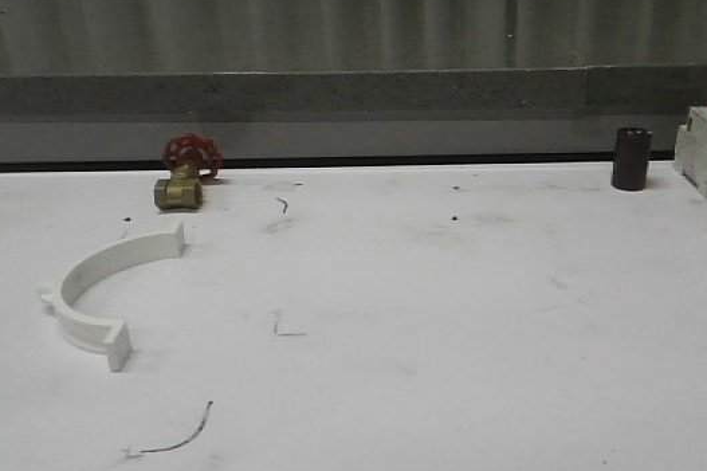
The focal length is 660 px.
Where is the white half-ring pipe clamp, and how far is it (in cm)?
(82, 328), 38.7 cm
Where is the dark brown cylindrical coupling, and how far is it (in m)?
(631, 145), 0.576 m
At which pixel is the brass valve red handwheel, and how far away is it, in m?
(191, 157), 0.600 m
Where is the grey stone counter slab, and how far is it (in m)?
(52, 53), 1.284 m
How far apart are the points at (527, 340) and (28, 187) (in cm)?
50.2
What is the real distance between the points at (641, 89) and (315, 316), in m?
0.391
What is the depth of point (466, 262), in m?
0.484
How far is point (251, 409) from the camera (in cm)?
34.4
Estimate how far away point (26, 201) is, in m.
0.596
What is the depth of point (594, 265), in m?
0.478
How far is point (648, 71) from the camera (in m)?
0.624
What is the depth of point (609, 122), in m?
0.653
